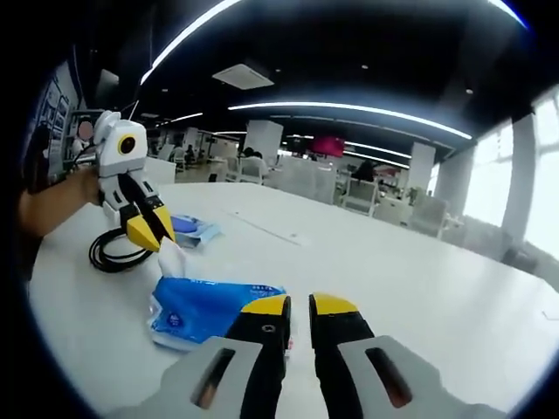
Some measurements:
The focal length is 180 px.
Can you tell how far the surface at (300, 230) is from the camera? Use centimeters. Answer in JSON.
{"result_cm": 53.3}
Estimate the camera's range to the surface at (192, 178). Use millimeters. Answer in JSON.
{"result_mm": 4117}
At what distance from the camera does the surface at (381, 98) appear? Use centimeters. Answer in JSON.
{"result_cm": 292.6}
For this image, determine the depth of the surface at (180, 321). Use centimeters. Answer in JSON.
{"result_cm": 12.1}
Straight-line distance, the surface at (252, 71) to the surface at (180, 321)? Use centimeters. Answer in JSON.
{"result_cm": 357.1}
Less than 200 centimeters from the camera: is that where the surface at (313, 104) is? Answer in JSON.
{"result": false}
